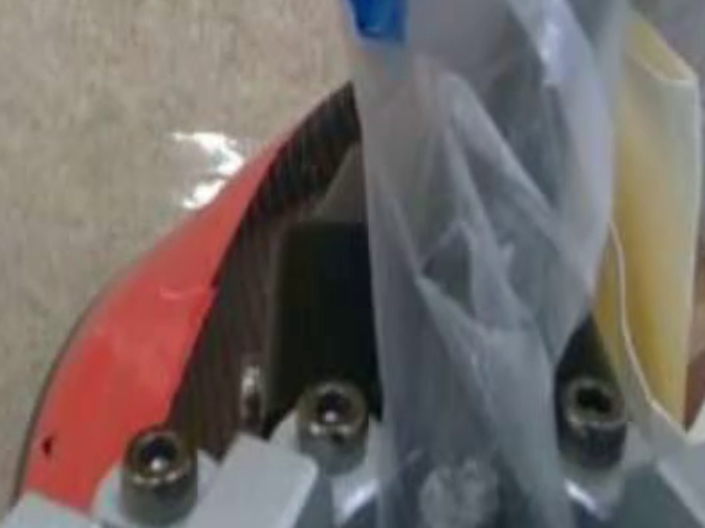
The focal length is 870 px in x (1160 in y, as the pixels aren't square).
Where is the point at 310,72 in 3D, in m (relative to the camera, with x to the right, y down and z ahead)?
(-0.027, -0.093, 0.555)

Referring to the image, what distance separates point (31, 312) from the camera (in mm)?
450

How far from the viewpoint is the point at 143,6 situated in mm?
528

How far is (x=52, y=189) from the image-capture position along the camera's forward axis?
473 millimetres

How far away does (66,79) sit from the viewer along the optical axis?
496 mm

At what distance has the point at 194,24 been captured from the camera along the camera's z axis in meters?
0.536

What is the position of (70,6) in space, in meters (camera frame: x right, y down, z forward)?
(-0.168, -0.116, 0.510)

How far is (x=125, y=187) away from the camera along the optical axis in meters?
0.489

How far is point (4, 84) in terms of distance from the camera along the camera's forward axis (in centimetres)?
48.2

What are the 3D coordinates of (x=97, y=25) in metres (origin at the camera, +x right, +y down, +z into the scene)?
(-0.152, -0.107, 0.513)

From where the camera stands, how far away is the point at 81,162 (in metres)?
0.484

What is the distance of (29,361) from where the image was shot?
0.443 meters
